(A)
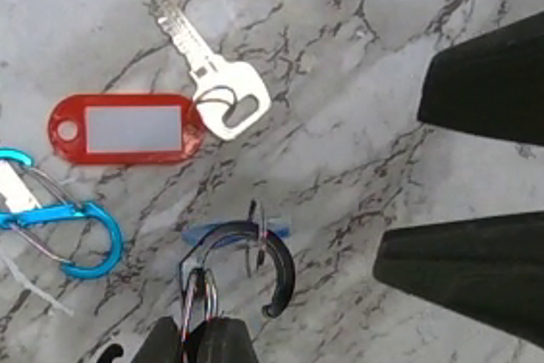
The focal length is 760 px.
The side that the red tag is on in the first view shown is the left.
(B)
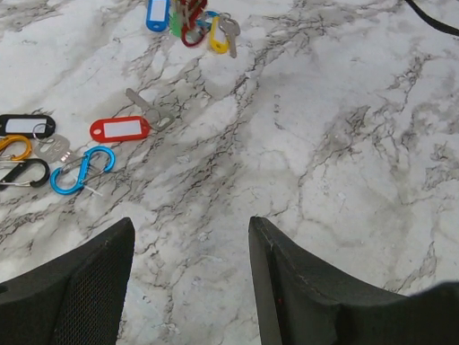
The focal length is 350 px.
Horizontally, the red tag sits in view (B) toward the left.
